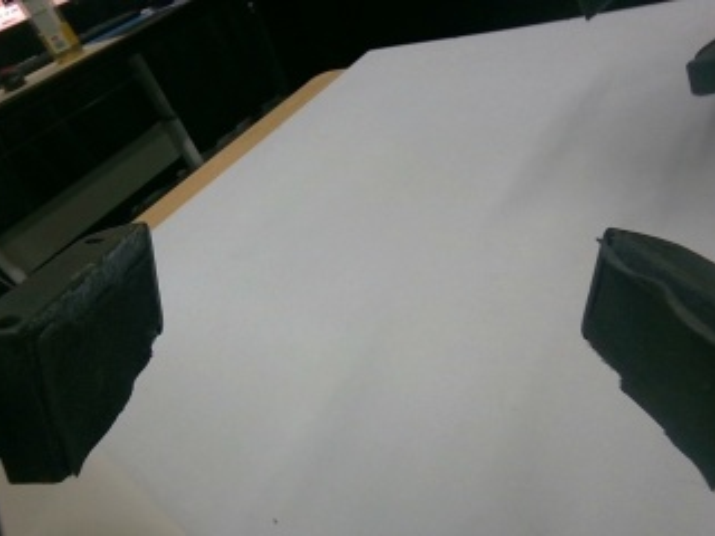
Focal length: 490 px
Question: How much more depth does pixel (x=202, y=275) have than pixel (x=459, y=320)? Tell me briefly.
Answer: 108 mm, approximately.

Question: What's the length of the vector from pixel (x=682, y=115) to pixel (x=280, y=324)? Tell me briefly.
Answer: Estimated: 295 mm.

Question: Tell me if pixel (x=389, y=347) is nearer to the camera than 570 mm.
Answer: yes

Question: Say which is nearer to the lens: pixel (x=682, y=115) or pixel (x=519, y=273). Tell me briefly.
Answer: Pixel (x=519, y=273).

